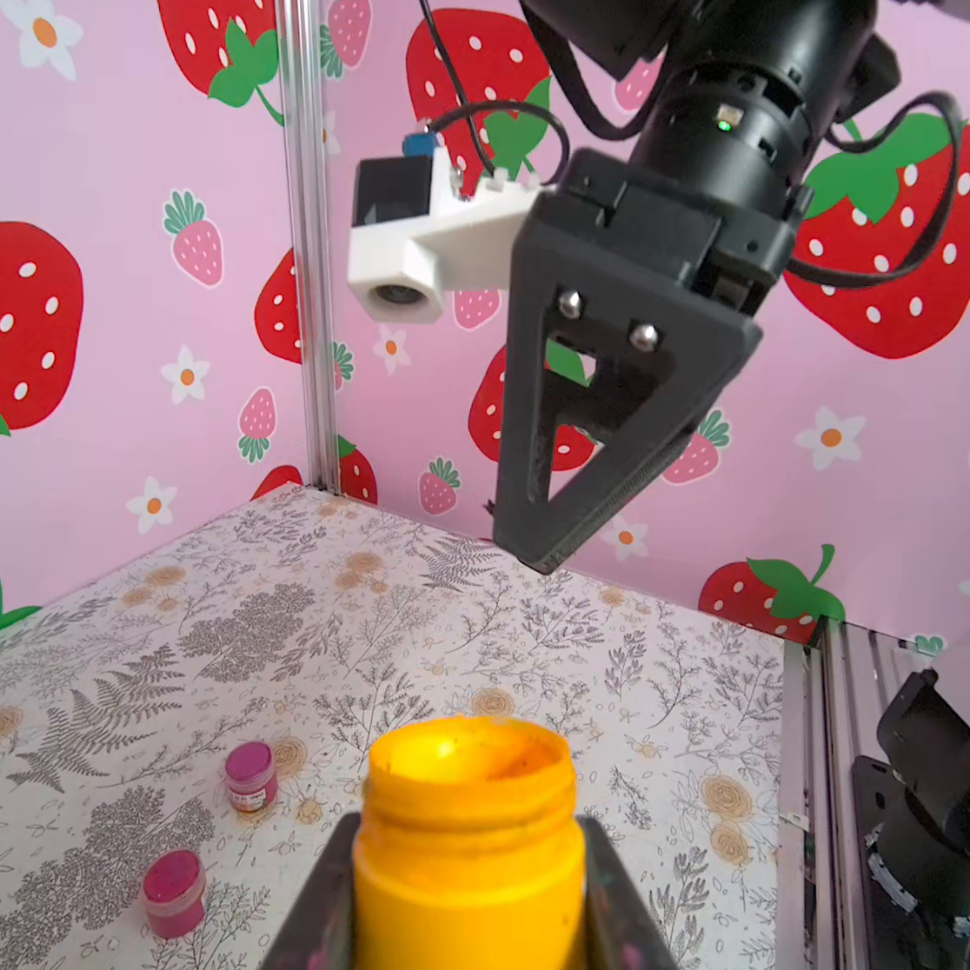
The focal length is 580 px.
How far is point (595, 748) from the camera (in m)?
0.483
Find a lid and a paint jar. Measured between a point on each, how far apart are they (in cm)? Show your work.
Lid: at (174, 883), depth ≈ 34.0 cm
Paint jar: at (469, 858), depth ≈ 6.5 cm
Difference in the image plane ≈ 24.9 cm
Depth difference = 34.0 - 6.5 = 27.5 cm
Straight-line distance = √(difference in the image plane² + depth difference²) = √(24.9² + 27.5²) = 37.1 cm
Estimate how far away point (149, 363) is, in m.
0.637
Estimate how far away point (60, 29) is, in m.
0.495
